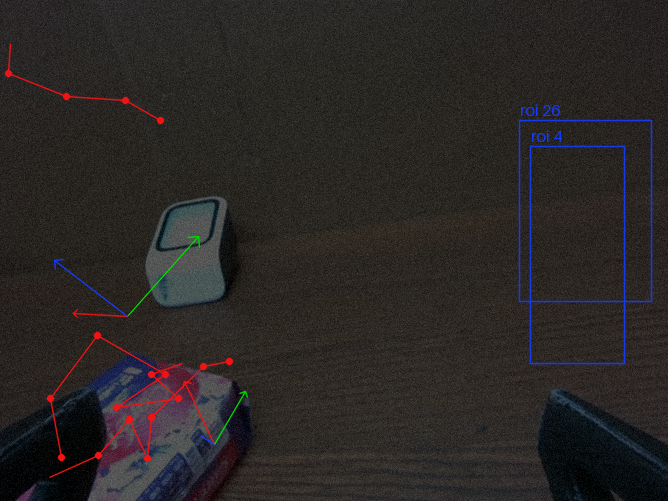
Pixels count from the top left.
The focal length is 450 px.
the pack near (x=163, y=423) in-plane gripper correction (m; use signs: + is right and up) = -0.098, -0.145
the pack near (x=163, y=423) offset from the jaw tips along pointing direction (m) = 0.138
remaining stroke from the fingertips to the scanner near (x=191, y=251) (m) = 0.391
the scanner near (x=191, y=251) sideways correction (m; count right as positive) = -0.147
